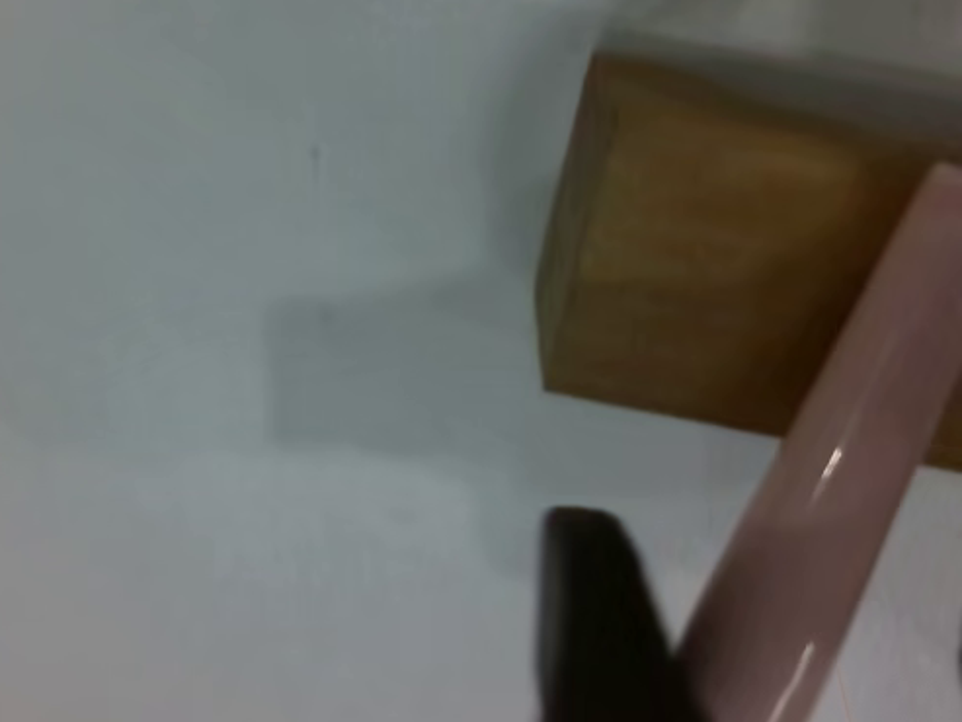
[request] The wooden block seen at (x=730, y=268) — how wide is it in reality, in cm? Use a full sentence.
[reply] The real-world width of the wooden block seen at (x=730, y=268) is close to 3.3 centimeters.
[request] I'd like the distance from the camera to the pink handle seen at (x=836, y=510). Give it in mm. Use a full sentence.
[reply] The distance between the lens and the pink handle seen at (x=836, y=510) is 111 millimeters.
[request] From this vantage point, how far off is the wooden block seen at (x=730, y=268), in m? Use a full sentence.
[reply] In this image, the depth of the wooden block seen at (x=730, y=268) is roughly 0.120 meters.
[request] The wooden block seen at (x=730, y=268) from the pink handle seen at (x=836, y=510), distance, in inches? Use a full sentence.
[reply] From the wooden block seen at (x=730, y=268) to the pink handle seen at (x=836, y=510) it is 1.0 inches.
